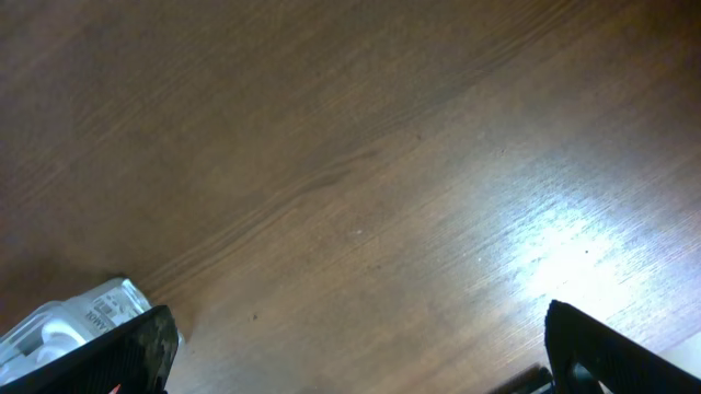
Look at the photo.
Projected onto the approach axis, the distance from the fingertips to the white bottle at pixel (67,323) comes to 15.6 cm.
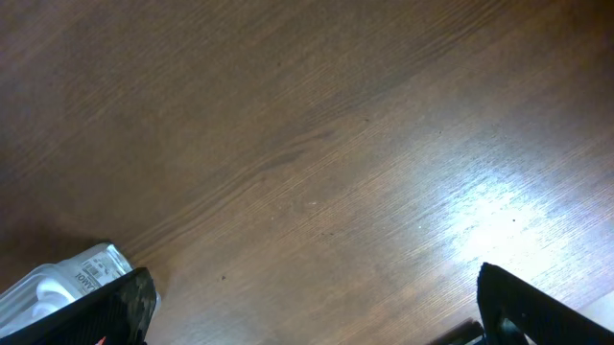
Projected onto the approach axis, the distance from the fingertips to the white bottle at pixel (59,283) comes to 15.5 cm.
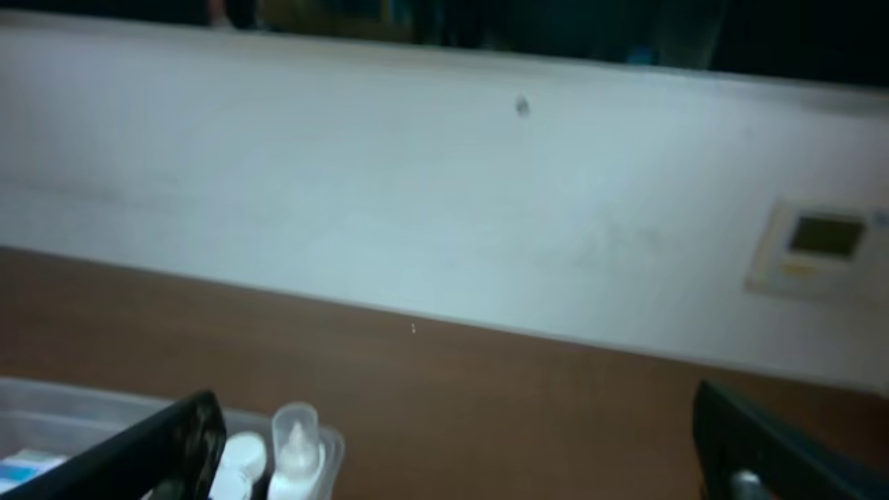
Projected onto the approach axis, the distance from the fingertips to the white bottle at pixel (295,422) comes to 15.7 cm.
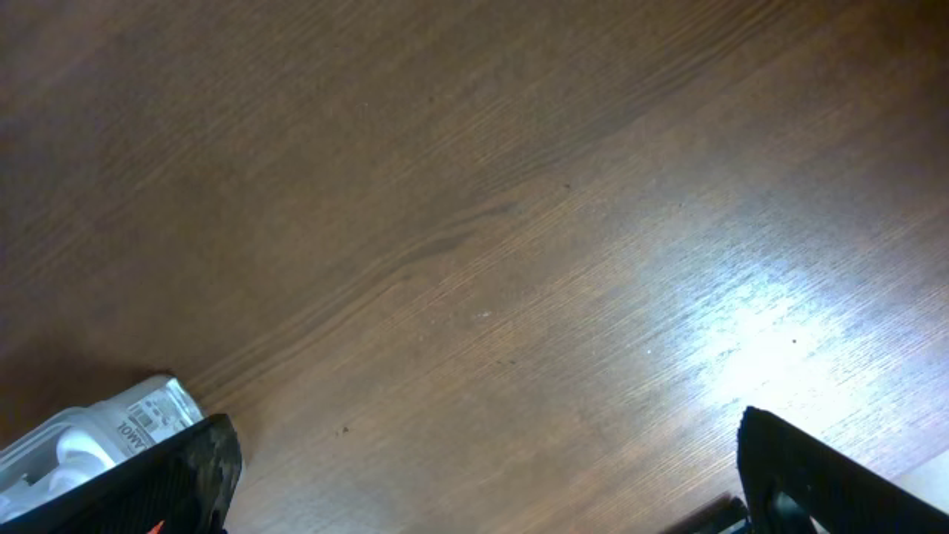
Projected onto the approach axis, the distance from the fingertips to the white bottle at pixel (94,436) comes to 15.7 cm.
